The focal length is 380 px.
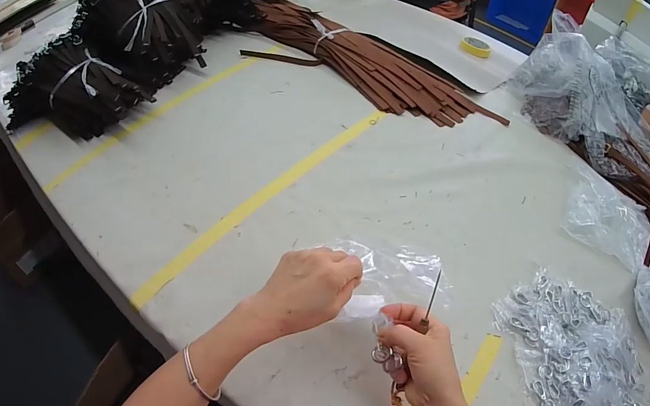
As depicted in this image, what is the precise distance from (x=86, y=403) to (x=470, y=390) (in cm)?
64.9

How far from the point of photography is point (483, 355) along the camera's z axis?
1.376ft

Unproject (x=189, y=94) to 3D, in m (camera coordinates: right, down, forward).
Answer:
(-0.282, -0.234, 0.735)

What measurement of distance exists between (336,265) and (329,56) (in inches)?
24.48

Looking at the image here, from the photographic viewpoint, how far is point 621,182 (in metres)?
0.657

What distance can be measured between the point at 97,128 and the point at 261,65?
388mm

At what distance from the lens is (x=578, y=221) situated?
556mm

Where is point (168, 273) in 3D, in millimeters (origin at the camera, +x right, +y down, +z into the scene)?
(-203, 86, 453)

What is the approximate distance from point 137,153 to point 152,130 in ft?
0.213

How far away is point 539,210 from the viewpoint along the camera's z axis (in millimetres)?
586

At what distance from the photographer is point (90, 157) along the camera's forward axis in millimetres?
594

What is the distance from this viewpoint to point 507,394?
0.382 metres

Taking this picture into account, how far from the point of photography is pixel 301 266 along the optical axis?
33.3cm

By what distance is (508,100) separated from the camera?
2.683ft

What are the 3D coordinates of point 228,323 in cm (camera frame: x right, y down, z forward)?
(-8.6, 10.4, 31.1)

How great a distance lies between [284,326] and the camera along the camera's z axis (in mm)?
314

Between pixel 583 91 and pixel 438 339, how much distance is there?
2.258 feet

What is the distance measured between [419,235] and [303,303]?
0.270 m
